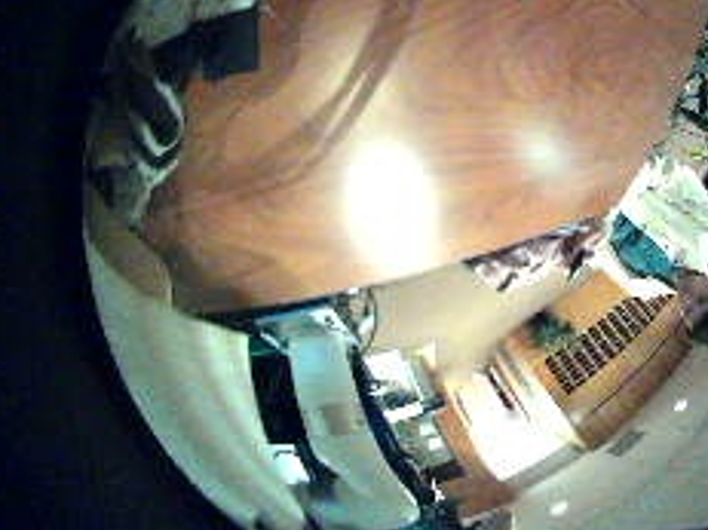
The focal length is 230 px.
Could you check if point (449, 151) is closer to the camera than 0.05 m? No.
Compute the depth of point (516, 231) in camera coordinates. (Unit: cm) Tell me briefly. In this image, the depth of point (516, 231) is roughly 19.9 cm.
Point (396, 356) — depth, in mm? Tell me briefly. The estimated depth of point (396, 356) from the camera is 2732 mm.
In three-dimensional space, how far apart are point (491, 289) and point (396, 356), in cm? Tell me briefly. Point (491, 289) and point (396, 356) sit about 134.0 cm from each other.
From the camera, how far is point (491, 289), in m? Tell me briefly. The depth of point (491, 289) is 2.084 m.
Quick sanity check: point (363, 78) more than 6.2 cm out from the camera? Yes.
